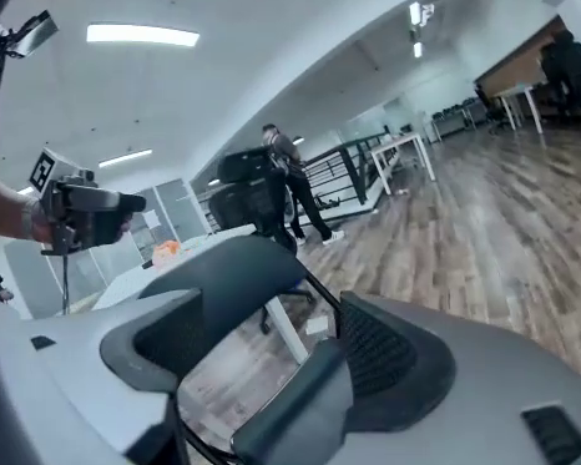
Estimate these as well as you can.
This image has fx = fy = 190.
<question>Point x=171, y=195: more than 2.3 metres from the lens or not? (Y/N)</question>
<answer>Y</answer>
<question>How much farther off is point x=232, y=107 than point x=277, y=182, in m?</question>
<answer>Just about 1.94 metres.</answer>
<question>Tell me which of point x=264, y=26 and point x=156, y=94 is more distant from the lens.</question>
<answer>It's point x=156, y=94.</answer>
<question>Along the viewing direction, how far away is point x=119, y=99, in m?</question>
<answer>It's 2.06 metres away.</answer>
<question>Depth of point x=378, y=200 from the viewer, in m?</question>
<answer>Roughly 2.79 metres from the viewpoint.</answer>
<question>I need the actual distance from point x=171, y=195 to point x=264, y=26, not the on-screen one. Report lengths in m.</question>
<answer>Approximately 4.62 metres.</answer>
